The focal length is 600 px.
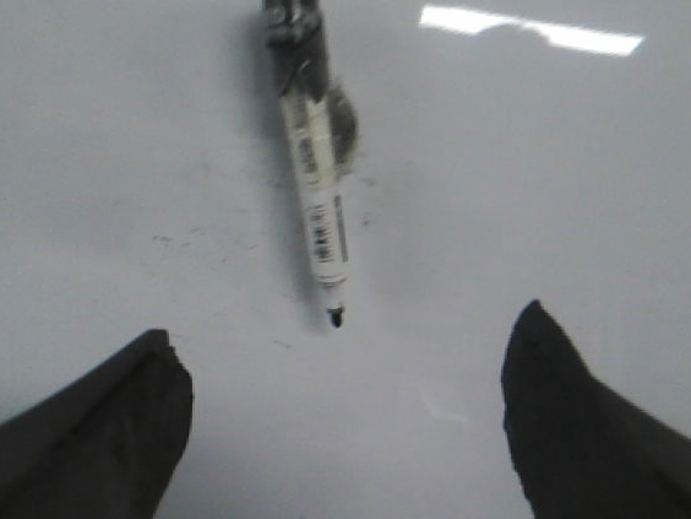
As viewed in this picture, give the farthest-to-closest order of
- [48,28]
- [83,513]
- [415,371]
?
[415,371]
[48,28]
[83,513]

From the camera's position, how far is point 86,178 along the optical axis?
9.87 inches

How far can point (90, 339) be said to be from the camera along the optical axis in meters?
0.277

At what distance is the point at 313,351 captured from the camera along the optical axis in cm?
28.0

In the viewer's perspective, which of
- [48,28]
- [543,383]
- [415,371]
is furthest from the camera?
[415,371]

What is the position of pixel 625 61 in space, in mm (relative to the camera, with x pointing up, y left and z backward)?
(76, -108, -231)

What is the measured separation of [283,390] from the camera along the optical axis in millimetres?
286

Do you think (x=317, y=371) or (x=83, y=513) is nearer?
(x=83, y=513)

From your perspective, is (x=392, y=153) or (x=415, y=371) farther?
(x=415, y=371)

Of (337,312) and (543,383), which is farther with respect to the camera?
(337,312)

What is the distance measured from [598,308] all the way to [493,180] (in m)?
0.074

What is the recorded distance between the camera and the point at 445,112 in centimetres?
23.9

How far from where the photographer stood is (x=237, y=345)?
0.914 feet

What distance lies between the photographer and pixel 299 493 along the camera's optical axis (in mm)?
301

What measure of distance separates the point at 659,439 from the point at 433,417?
8.37 inches

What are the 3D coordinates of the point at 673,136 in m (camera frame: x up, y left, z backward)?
(0.049, -0.130, -0.239)

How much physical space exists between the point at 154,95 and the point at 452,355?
16.9 cm

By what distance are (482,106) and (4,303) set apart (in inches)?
8.80

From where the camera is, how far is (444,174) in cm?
24.8

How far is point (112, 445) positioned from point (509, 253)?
0.202 meters

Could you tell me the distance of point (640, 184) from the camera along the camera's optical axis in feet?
0.808

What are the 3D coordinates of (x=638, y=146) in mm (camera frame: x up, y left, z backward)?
(45, -118, -241)

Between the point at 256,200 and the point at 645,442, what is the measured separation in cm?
19.9
